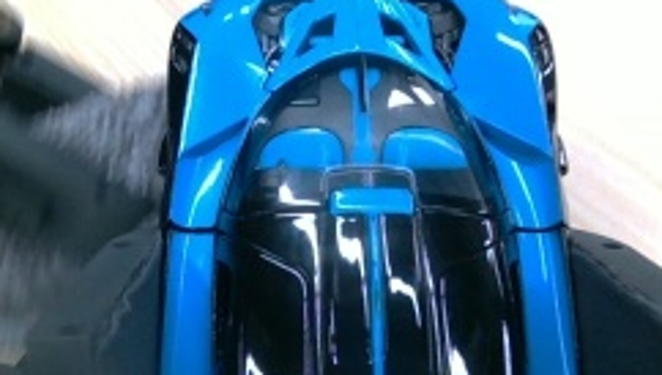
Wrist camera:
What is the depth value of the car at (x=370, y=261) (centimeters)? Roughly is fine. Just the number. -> 8
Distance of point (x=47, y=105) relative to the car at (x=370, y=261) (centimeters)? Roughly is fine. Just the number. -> 9
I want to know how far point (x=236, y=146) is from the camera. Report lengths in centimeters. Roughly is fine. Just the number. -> 9
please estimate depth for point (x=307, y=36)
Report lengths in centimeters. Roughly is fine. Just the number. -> 10
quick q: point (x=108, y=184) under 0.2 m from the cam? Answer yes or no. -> Yes.
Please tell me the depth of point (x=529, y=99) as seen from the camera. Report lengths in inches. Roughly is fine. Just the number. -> 4
